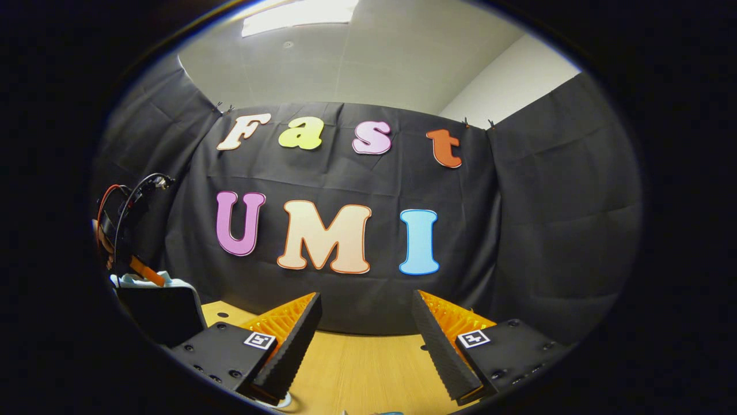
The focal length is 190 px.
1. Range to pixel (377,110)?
97.3 centimeters from the camera.
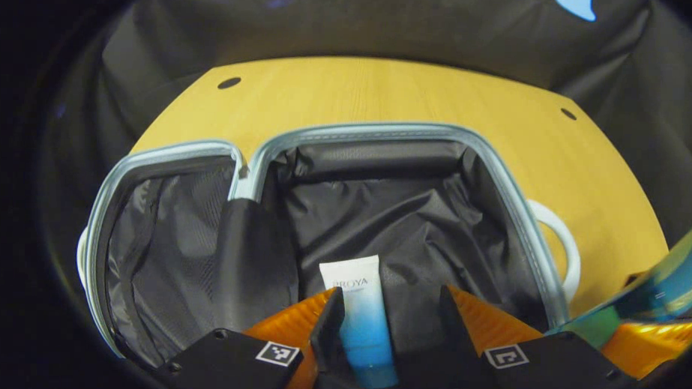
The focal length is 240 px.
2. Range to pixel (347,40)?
44.0 centimeters from the camera.
